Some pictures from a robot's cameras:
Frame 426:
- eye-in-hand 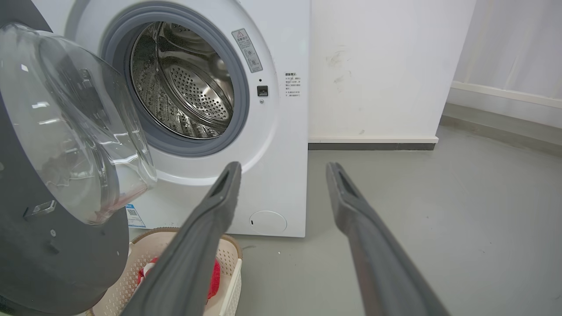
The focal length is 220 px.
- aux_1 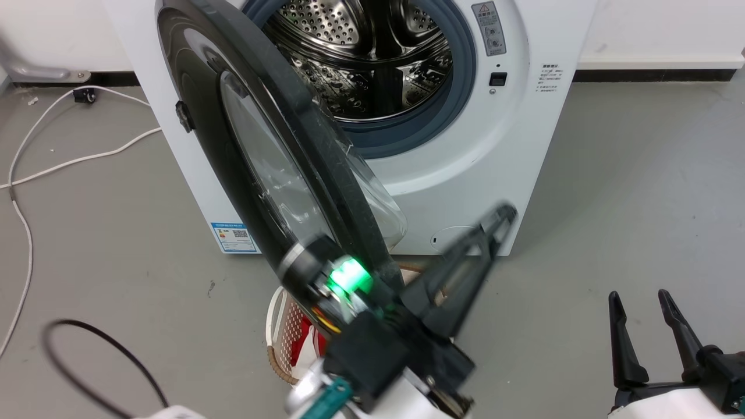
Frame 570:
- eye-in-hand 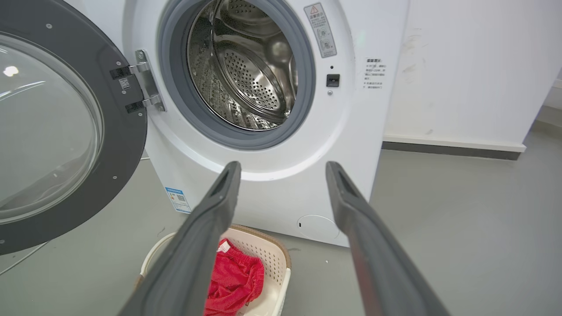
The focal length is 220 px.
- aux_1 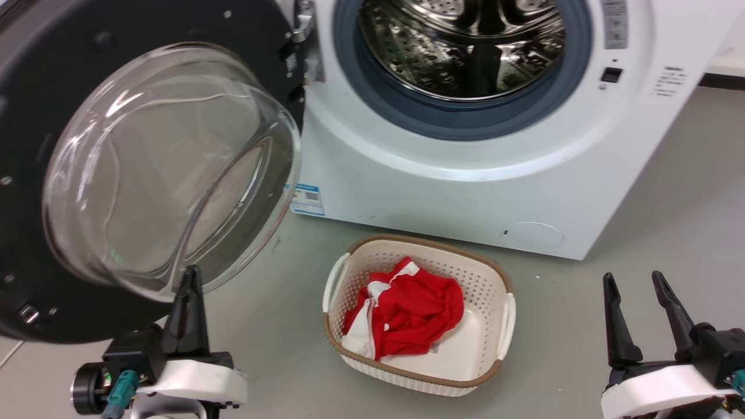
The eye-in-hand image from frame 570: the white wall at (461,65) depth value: 78cm.
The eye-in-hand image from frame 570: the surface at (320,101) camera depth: 42cm.
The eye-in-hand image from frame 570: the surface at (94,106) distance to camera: 41cm.
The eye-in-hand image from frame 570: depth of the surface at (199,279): 7cm.
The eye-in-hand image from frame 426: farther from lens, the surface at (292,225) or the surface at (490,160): The surface at (490,160).
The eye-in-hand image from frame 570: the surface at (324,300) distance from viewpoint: 53cm.
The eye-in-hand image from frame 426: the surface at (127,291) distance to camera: 51cm.
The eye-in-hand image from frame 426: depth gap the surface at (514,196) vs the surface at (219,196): 71cm.
